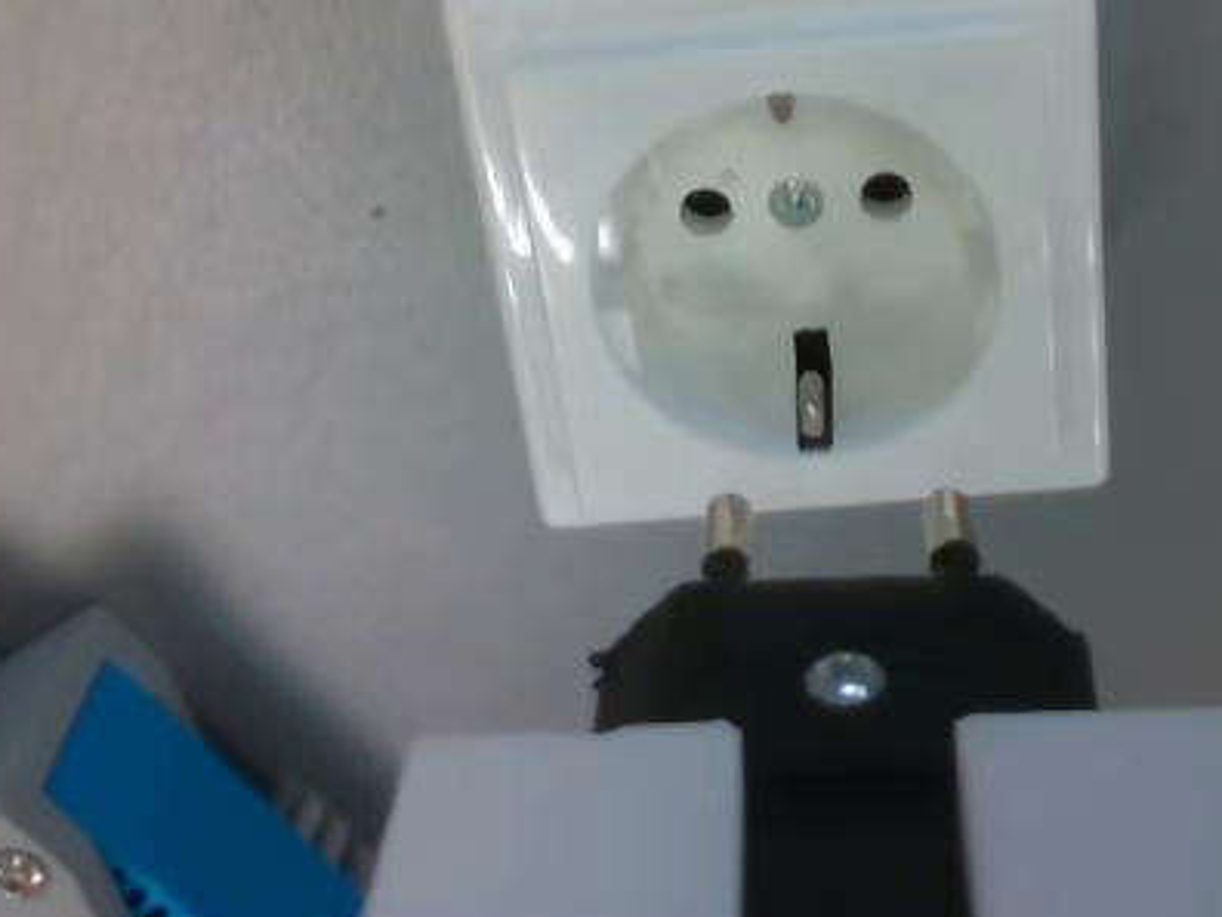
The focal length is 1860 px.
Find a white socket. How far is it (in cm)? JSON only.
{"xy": [779, 69], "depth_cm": 17.1}
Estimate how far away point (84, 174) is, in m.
0.234
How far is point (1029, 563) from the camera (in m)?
0.261
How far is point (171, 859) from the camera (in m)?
0.247
